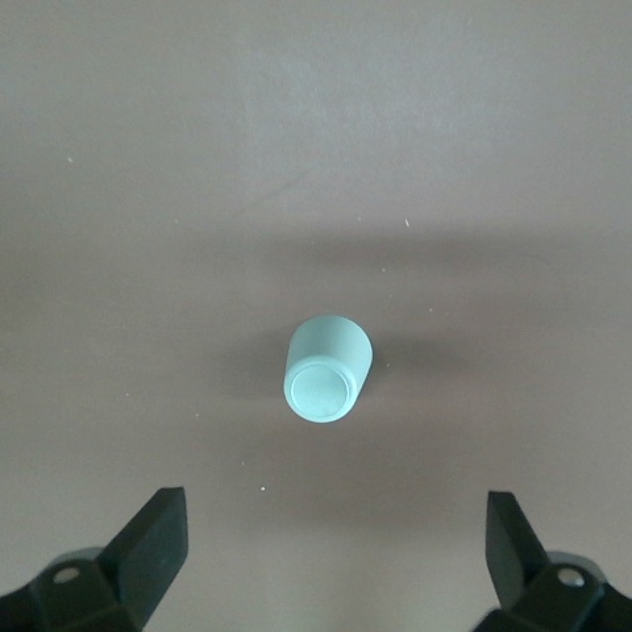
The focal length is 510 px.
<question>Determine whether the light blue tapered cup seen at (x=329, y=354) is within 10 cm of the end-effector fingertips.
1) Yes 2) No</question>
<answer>2</answer>
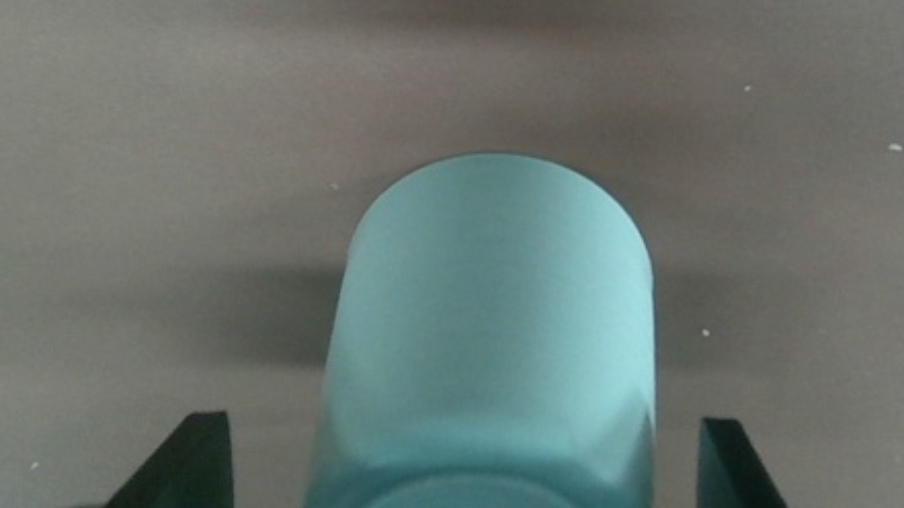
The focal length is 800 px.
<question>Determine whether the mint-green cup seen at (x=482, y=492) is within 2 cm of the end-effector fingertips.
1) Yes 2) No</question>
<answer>2</answer>
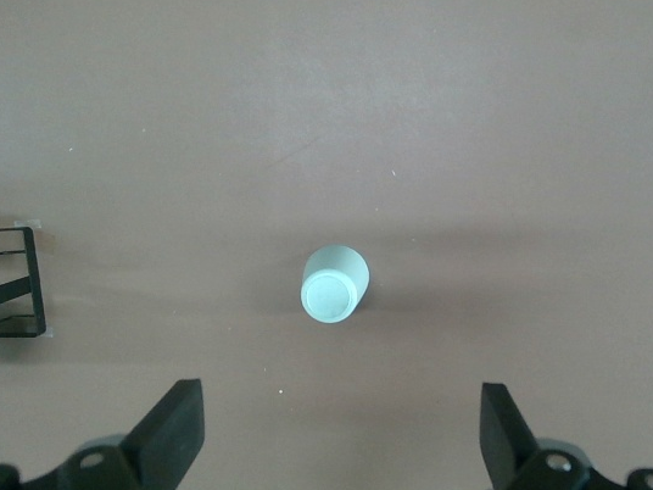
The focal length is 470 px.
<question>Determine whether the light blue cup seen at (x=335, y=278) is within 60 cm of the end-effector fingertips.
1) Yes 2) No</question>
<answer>1</answer>
